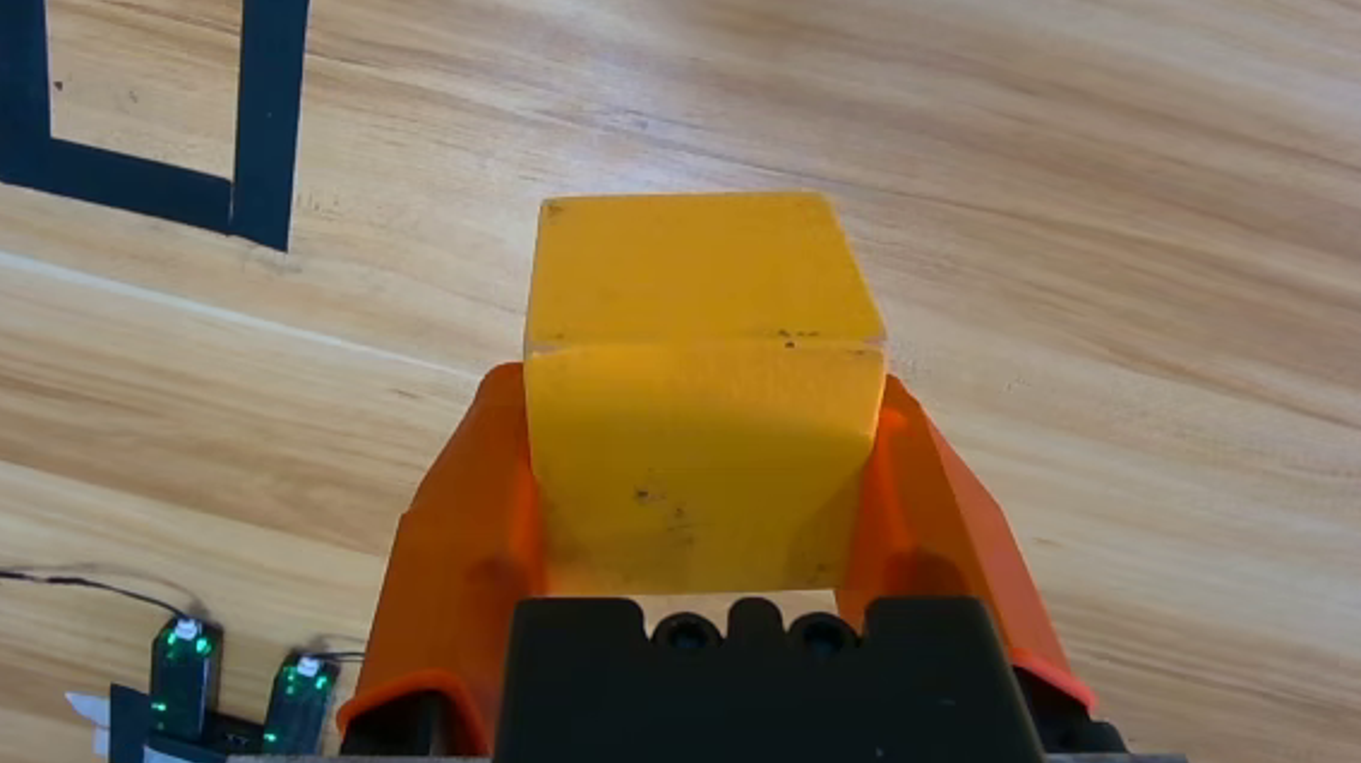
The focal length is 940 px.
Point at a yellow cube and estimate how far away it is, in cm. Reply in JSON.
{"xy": [704, 327], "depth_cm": 11.2}
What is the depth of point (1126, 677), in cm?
36.3
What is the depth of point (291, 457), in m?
0.351
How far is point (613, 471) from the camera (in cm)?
12.1
